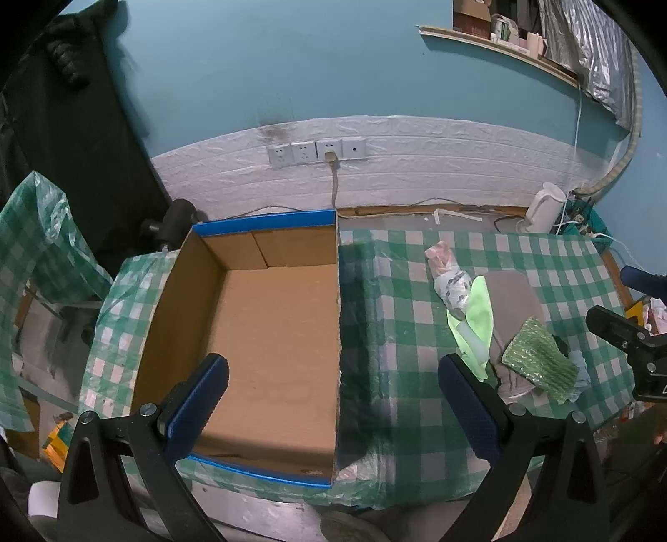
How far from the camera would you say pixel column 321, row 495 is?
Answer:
Roughly 217 mm from the viewpoint.
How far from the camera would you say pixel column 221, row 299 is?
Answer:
Roughly 401 mm from the viewpoint.
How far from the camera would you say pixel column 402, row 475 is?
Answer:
Roughly 218 mm from the viewpoint.
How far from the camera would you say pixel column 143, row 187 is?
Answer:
Roughly 748 mm from the viewpoint.
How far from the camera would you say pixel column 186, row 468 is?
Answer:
Roughly 232 mm from the viewpoint.
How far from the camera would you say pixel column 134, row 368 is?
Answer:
Roughly 341 mm from the viewpoint.
